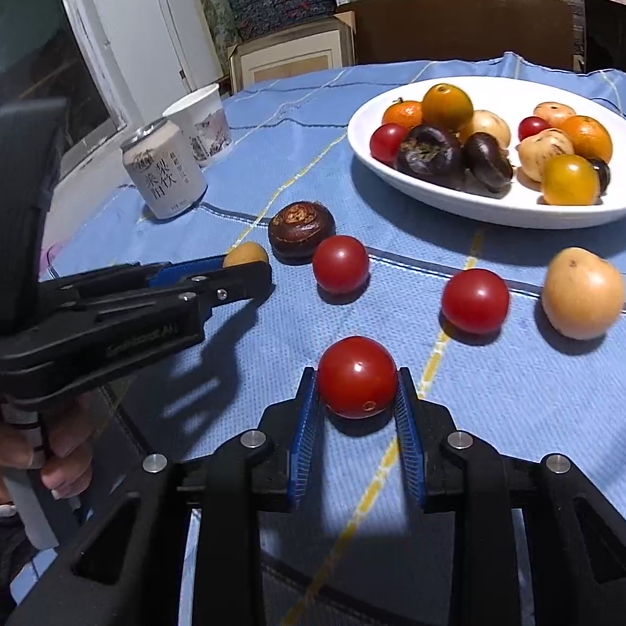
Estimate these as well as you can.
the red tomato at pixel [356, 373]_width:
0.029 m
distance camera to the pale round fruit at pixel [583, 293]:
0.115 m
camera depth of the red tomato at pixel [356, 373]:
0.110 m
